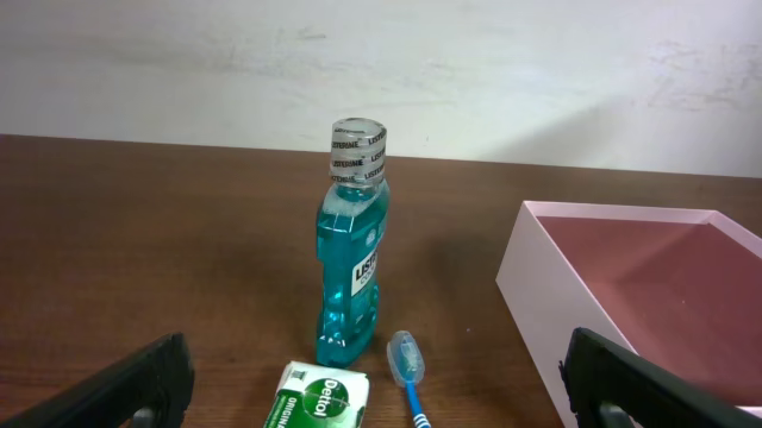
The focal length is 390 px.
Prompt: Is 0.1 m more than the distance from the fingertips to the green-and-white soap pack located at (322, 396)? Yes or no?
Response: No.

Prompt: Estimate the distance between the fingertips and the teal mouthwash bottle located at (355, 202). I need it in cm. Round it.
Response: 14

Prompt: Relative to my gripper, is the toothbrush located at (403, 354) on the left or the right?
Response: right

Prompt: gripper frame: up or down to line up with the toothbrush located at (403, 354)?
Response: down

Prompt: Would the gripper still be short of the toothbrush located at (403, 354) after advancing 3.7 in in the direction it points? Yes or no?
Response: Yes.

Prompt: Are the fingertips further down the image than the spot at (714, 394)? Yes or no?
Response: No.

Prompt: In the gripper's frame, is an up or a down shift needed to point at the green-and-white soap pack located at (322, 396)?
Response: down

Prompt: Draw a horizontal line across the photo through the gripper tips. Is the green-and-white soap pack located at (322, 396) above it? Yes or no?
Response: No.

